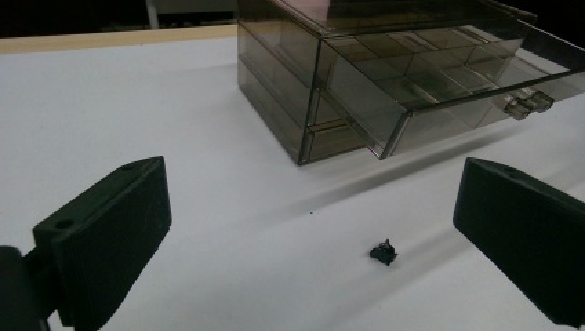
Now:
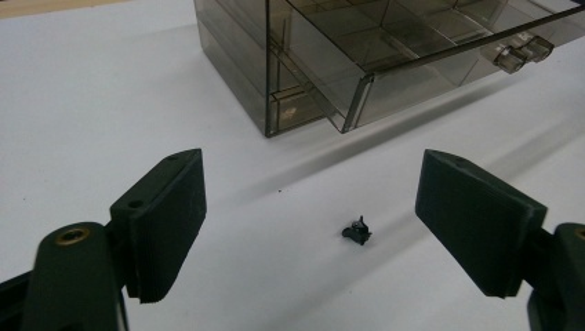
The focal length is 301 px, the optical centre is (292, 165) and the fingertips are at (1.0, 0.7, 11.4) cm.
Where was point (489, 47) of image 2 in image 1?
[500, 97]
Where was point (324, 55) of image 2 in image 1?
[364, 95]
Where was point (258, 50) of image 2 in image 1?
[303, 88]
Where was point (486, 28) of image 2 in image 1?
[493, 83]
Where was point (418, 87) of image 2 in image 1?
[443, 126]
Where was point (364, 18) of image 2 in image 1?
[391, 69]
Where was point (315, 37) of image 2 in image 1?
[357, 80]
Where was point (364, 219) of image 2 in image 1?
[390, 241]
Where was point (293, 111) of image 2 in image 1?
[324, 143]
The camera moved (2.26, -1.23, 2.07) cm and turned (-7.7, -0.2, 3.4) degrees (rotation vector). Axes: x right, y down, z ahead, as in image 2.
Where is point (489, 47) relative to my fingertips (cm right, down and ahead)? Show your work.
Match in image 1: (500, 97)
Lens distortion: small
Corrected for the turn = (500, 97) rotated by (7.7, 0.2, -3.4) degrees = (505, 40)
Disparity in x = 505 - 489 = 16 px
Pixels from centre = 505 - 292 = 213 px
Depth = (focal length * move right - pixels from centre * move ahead) / disparity = (301 * 2.26 - 213 * 2.07) / 16 = (680.26 - 440.91) / 16 = 239.35 / 16 = 15.0 cm
Right of the camera ~ 10.0 cm
Down from the camera ~ -5.9 cm
From the fingertips = (right, down, depth) - fingertips = (10.0, -5.9, 15.0) - (1.0, 0.7, 11.4) = (9.0, -6.6, 3.6) cm
Between the fingers? no
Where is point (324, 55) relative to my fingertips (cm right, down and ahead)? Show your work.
Match in image 1: (364, 95)
Lens distortion: small
Corrected for the turn = (364, 95) rotated by (7.7, 0.2, -3.4) degrees = (363, 46)
Disparity in x = 363 - 324 = 39 px
Pixels from centre = 363 - 292 = 71 px
Depth = (focal length * move right - pixels from centre * move ahead) / disparity = (301 * 2.26 - 71 * 2.07) / 39 = (680.26 - 146.97) / 39 = 533.29 / 39 = 13.7 cm
Right of the camera = (x - centre x) * depth / focal length = (324 - 292) * 13.7 / 301 = 1.5 cm
Down from the camera = (y - centre y) * depth / focal length = (55 - 165) * 13.7 / 301 = -5.0 cm
From the fingertips = (right, down, depth) - fingertips = (1.5, -5.0, 13.7) - (1.0, 0.7, 11.4) = (0.5, -5.7, 2.3) cm
Between the fingers? no
